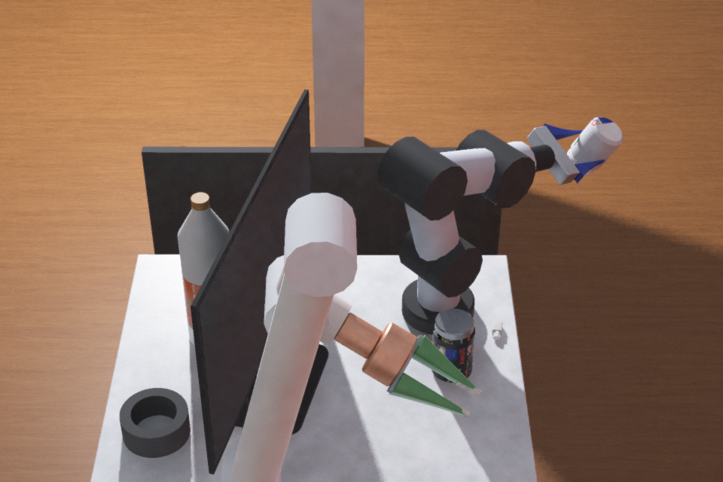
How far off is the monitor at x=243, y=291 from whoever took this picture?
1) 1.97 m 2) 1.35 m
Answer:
1
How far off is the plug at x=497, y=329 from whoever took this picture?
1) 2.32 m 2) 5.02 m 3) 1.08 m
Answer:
1
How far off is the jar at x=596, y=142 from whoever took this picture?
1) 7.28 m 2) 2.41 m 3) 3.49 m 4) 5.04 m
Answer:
2
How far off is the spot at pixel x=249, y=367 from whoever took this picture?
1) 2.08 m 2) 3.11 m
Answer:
1
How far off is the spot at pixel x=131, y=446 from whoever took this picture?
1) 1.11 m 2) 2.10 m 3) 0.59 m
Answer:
2
